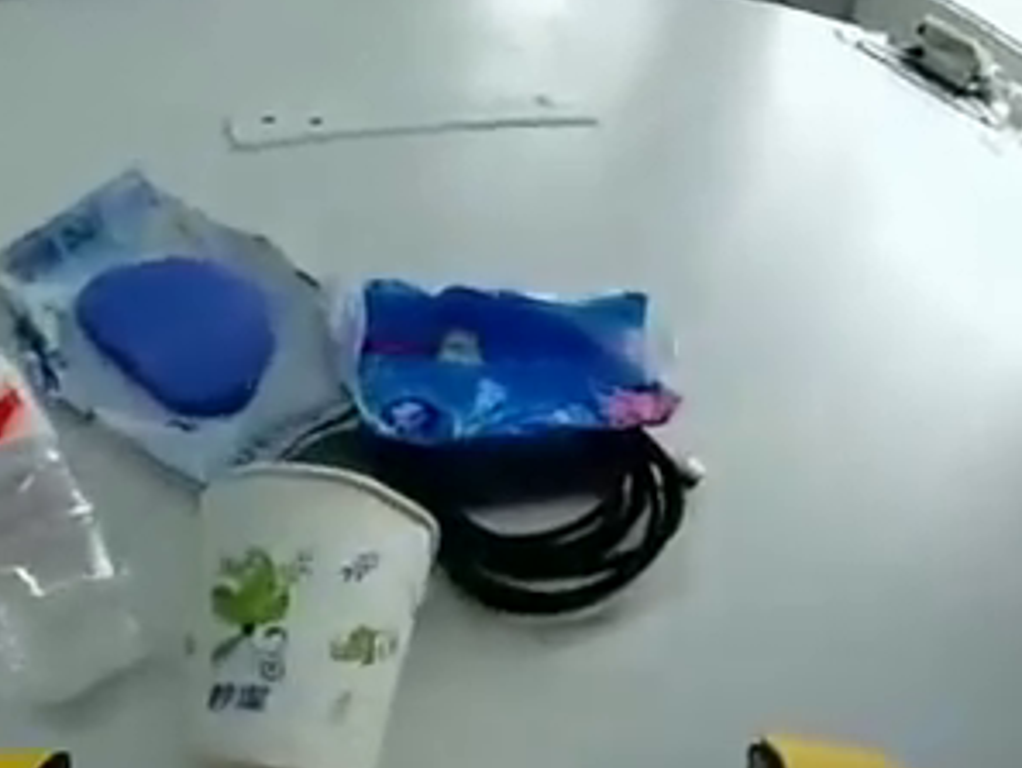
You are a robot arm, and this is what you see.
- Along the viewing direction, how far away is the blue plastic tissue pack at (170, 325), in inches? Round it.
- About 12 in.
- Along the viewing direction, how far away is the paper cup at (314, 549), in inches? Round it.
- About 7 in.
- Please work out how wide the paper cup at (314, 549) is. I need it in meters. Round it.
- About 0.06 m.
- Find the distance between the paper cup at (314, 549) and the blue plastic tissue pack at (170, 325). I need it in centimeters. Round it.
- About 17 cm.
